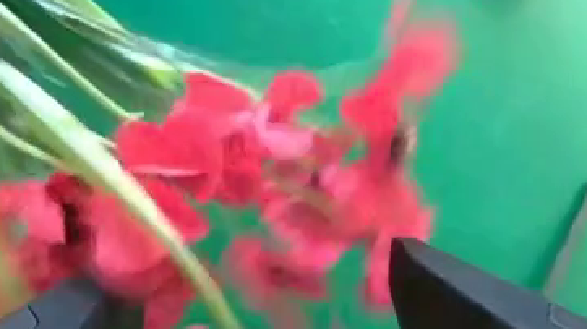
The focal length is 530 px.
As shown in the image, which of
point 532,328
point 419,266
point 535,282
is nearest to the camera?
point 532,328

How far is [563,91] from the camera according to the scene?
0.267m

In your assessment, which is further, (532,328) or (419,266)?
(419,266)

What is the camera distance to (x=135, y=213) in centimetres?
9.5

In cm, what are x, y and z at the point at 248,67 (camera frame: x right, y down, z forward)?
(-2.2, -4.6, 24.9)

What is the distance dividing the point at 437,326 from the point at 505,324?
0.019 metres

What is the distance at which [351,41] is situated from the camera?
259 millimetres

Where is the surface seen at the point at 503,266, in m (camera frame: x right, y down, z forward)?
(0.091, 0.045, 0.241)

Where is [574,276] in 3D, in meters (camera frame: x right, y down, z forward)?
(0.122, 0.049, 0.244)

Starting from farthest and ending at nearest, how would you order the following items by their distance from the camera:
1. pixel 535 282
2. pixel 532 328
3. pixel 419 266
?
1. pixel 535 282
2. pixel 419 266
3. pixel 532 328

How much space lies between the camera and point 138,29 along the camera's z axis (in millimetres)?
247

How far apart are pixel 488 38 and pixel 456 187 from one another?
0.256 ft

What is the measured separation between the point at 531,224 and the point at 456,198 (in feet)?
0.114

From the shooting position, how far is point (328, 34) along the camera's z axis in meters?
0.259

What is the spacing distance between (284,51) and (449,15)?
85 millimetres

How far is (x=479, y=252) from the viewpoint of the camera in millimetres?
241

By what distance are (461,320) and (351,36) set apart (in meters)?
0.195

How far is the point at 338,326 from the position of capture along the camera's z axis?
22.4 cm

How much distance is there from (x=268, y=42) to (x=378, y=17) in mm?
56

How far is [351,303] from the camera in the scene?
0.227 m

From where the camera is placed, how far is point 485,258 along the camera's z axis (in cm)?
24.1
